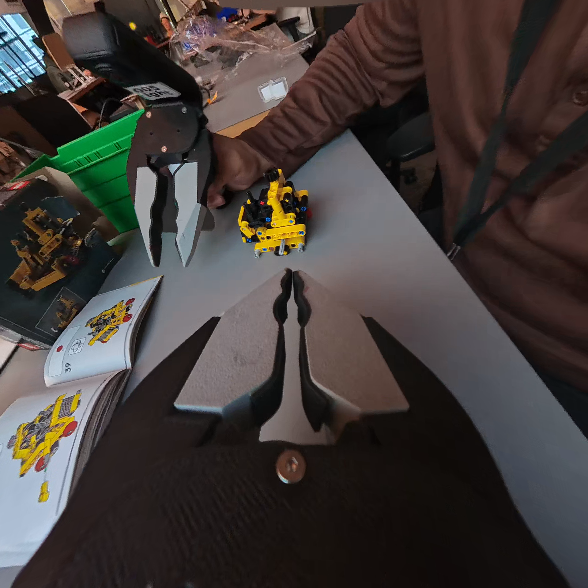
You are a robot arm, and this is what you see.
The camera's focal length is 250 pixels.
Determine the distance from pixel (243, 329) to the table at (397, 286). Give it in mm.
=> 147mm
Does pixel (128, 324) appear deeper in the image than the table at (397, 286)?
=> yes
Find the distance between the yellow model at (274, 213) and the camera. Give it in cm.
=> The depth is 23.3cm.
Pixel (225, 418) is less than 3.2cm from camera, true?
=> no
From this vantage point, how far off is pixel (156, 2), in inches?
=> That's 148.7in.
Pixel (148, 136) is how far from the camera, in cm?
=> Around 24.8cm.
